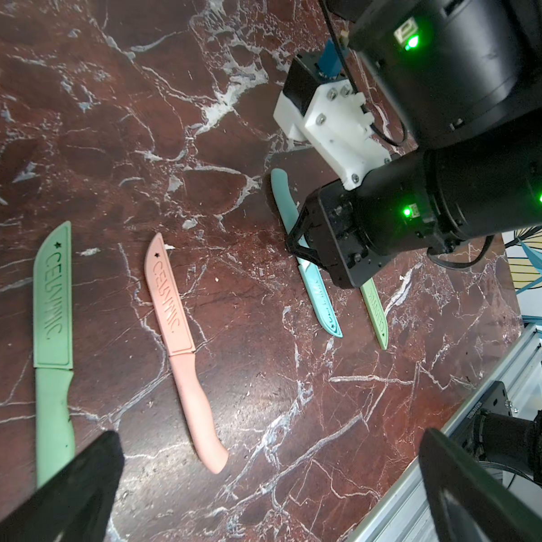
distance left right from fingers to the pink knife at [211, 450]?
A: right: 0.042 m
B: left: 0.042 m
B

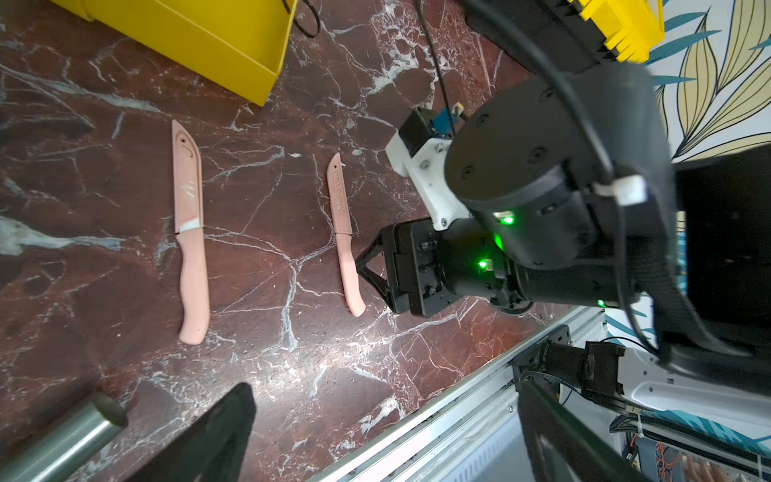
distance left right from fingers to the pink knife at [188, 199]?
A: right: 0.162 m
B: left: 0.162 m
B

